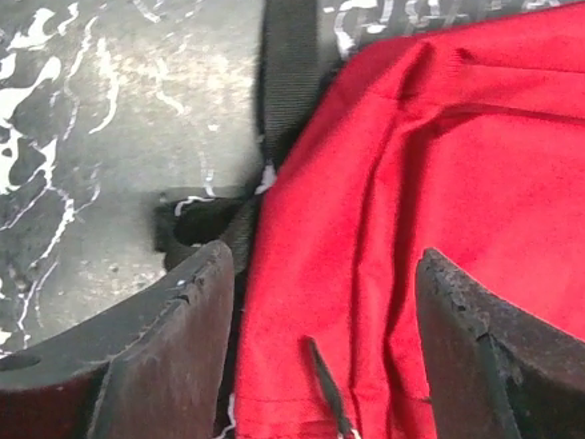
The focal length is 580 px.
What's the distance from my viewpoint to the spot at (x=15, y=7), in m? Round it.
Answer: 0.23 m
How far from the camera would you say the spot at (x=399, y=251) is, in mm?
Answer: 283 mm
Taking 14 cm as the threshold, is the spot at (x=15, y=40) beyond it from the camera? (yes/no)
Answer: yes
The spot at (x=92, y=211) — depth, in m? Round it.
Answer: 0.26 m
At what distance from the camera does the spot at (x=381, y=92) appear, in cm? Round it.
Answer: 26 cm
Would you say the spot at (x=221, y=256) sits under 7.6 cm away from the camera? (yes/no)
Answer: no
